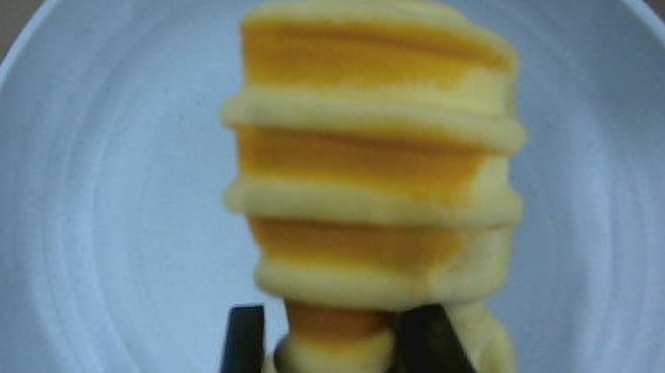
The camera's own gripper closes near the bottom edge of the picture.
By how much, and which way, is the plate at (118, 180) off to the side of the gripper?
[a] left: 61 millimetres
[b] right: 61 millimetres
a
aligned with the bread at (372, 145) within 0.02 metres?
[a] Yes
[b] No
b
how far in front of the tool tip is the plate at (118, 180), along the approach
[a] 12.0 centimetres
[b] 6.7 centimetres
b
